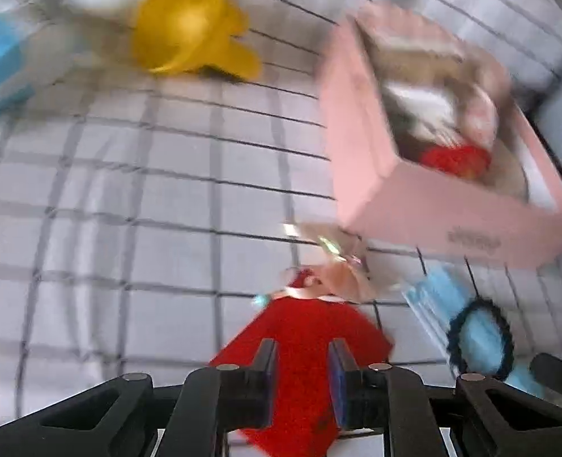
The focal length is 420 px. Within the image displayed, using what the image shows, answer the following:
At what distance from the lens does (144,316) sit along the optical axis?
0.635ft

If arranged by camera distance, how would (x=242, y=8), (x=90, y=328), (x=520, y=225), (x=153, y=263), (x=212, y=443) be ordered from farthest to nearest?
1. (x=242, y=8)
2. (x=520, y=225)
3. (x=153, y=263)
4. (x=90, y=328)
5. (x=212, y=443)

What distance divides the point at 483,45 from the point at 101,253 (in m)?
0.42

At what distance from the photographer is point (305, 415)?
0.18m

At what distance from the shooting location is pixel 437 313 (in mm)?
239

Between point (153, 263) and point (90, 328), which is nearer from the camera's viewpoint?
point (90, 328)

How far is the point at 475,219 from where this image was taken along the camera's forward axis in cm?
24.5

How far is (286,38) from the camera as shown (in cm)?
37.6

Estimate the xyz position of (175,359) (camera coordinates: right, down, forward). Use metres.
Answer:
(-0.050, 0.061, 0.186)

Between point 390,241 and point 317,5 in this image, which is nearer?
point 390,241

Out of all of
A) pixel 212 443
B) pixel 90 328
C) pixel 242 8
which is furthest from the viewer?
pixel 242 8

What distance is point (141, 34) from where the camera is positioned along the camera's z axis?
300 millimetres

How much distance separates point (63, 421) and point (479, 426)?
0.08 meters

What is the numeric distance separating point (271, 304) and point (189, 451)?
0.494ft

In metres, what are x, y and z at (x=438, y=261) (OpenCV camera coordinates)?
(0.108, 0.022, 0.277)

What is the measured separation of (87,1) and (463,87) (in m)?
0.30

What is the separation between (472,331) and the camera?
223 millimetres

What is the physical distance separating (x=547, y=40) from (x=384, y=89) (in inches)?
10.44

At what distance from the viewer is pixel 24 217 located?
0.651 feet

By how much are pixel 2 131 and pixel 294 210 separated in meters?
0.20

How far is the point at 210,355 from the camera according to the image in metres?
0.19

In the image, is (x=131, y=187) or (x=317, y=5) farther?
(x=317, y=5)

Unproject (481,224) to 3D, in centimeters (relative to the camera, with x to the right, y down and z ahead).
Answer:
(12.9, -0.4, 25.0)
